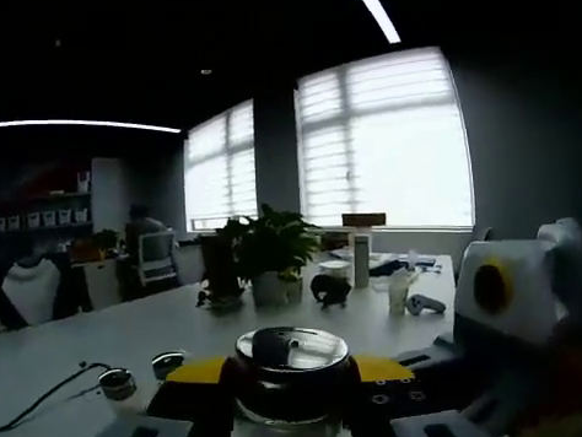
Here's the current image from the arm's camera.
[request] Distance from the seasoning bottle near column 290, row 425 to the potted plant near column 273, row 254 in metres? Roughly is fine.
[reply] 0.8 m
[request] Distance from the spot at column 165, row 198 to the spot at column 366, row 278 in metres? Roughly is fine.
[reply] 4.4 m
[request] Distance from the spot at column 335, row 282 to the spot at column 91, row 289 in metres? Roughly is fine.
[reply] 2.5 m
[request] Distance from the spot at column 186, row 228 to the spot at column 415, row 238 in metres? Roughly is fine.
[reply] 3.5 m
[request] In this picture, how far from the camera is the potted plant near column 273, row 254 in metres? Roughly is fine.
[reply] 0.9 m
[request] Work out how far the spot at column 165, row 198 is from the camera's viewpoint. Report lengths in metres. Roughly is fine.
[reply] 4.5 m
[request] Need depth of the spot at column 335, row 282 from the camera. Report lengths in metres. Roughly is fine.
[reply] 0.9 m
